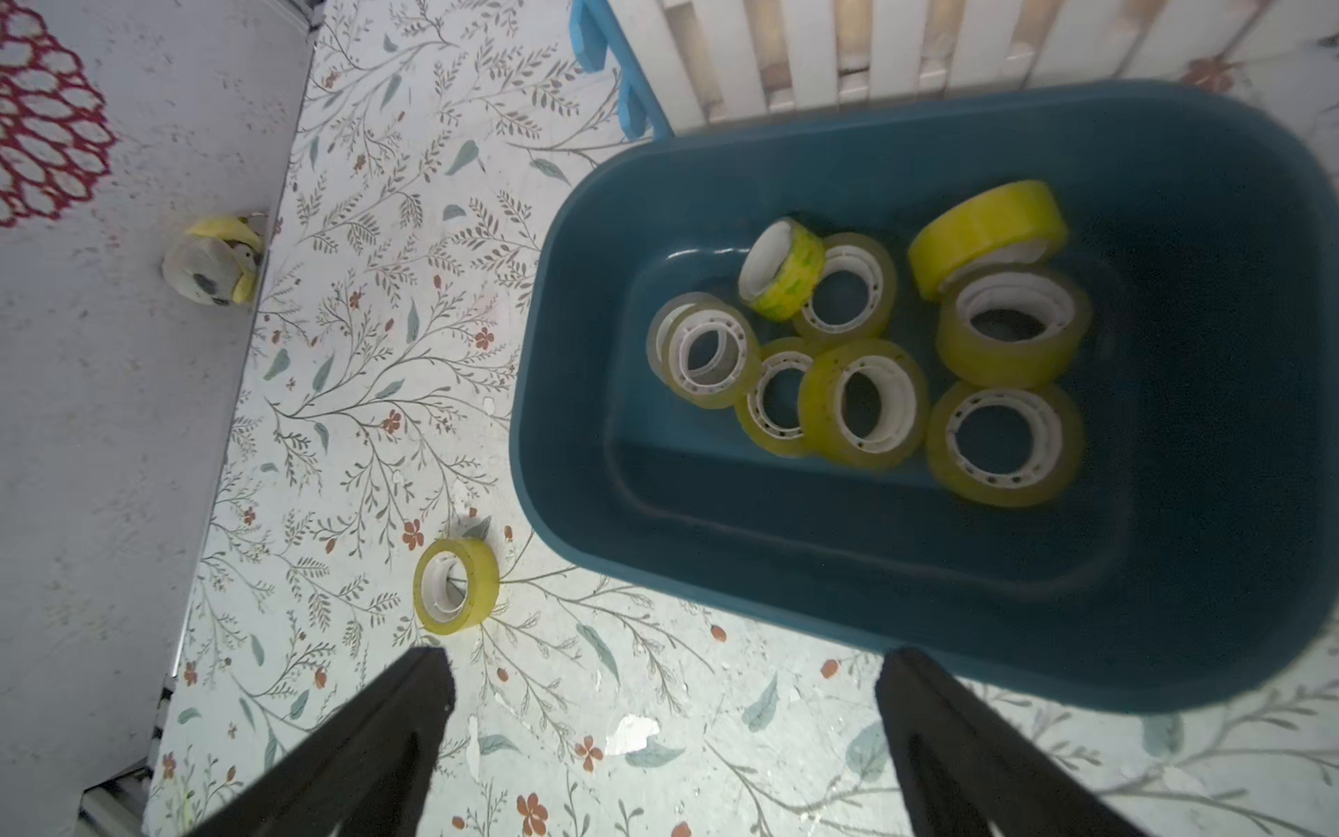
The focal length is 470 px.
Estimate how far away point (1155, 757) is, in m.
0.162
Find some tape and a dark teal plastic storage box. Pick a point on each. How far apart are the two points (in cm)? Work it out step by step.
Tape: at (1006, 228), depth ≈ 16.0 cm
Dark teal plastic storage box: at (1146, 594), depth ≈ 15.1 cm
Offset across the image ≈ 12.0 cm
Depth offset = 16.0 - 15.1 = 0.9 cm
Straight-line distance = sqrt(offset across the image^2 + depth offset^2) = sqrt(12.0^2 + 0.9^2) = 12.0 cm
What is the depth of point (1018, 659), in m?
0.132
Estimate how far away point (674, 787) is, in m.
0.220
